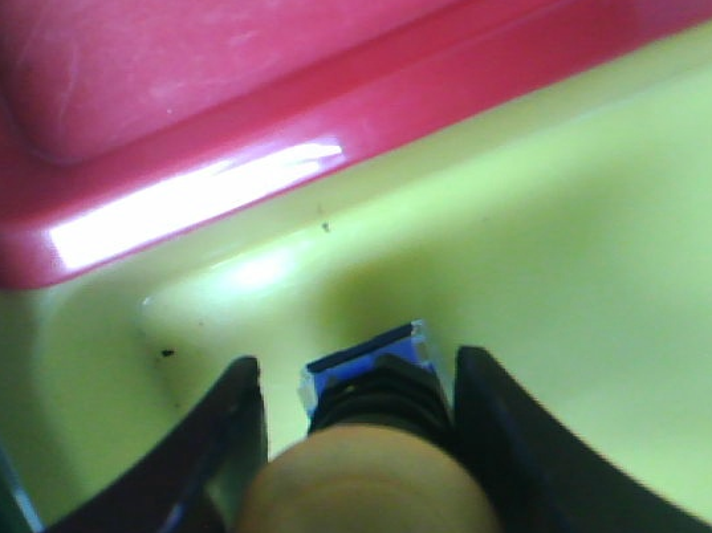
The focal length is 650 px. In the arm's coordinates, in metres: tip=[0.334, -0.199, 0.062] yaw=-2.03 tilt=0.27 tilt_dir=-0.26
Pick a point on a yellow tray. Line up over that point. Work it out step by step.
Yellow tray: pixel (586, 231)
Going straight down, the gripper lands at: (370, 405)
Gap right in the image ≈ 0.051 m
Gap up in the image ≈ 0.025 m
Image right, in the arm's axes = (cos(yaw), sin(yaw)) = (cos(-2.03), sin(-2.03)) = (-0.443, -0.896)
Image up, in the arm's axes = (-sin(yaw), cos(yaw)) = (0.896, -0.443)
Move = gap right · image right + gap up · image up = 0.051 · (-0.443, -0.896) + 0.025 · (0.896, -0.443) = (0.000, -0.057) m
New position = tip + move = (0.334, -0.199) + (0.000, -0.057) = (0.334, -0.256) m
Length of the move = √(0.000² + (-0.057)²) = 0.057 m
Lined up before moving (within 0.02 m)? 0.057 ≥ 0.02, so no
